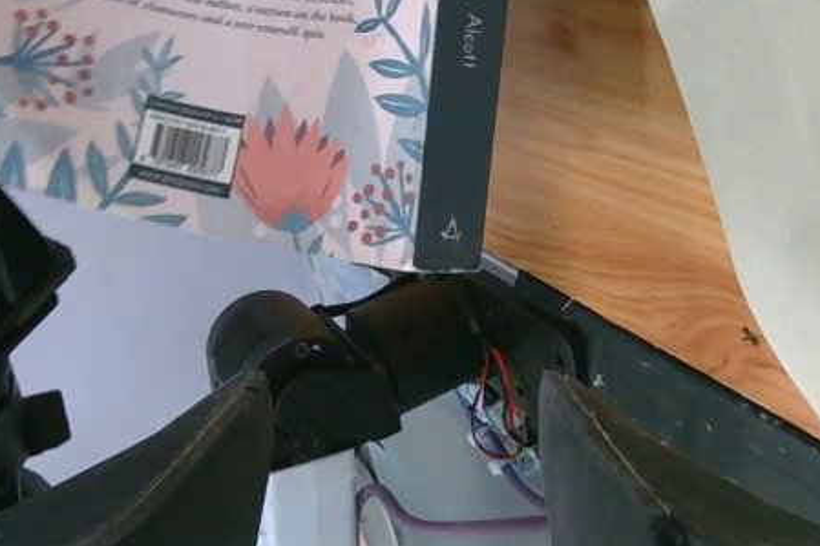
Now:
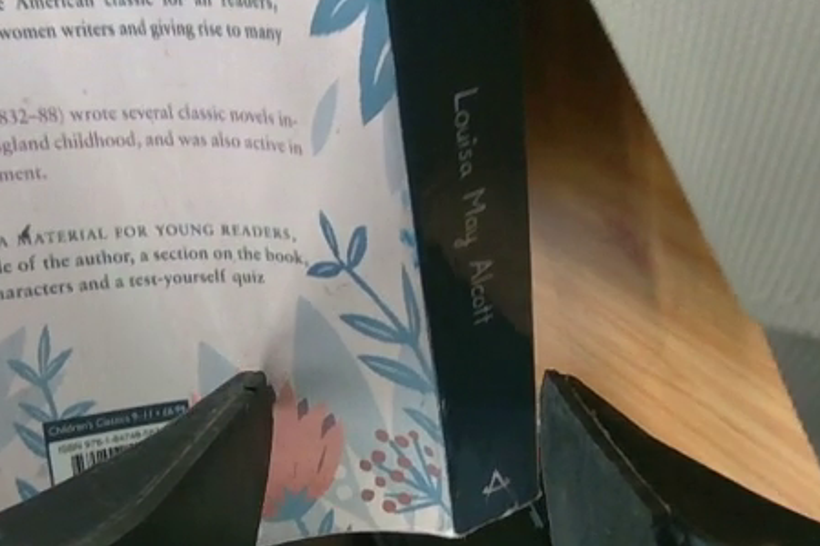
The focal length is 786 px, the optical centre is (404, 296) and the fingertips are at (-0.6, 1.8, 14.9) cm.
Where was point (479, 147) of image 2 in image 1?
out of view
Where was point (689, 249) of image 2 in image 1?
[616, 28]
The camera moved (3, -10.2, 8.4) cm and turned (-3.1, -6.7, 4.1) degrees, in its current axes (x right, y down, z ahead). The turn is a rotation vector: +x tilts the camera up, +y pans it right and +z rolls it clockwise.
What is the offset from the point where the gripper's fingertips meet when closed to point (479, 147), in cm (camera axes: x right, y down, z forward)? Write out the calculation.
Same point in image 1: out of view, so can't triangulate
Estimated depth ≈ 13.5 cm
Right of the camera = (x − centre x) × depth ÷ focal length = (479 − 404) × 13.5 ÷ 786 = 1.3 cm
Down from the camera = (y − centre y) × depth ÷ focal length = (147 − 296) × 13.5 ÷ 786 = -2.6 cm
Offset = (right, down, depth) − fingertips = (1.3, -2.6, 13.5) − (-0.6, 1.8, 14.9) = (1.9, -4.4, -1.4) cm
Is that point where the fingertips would close? no
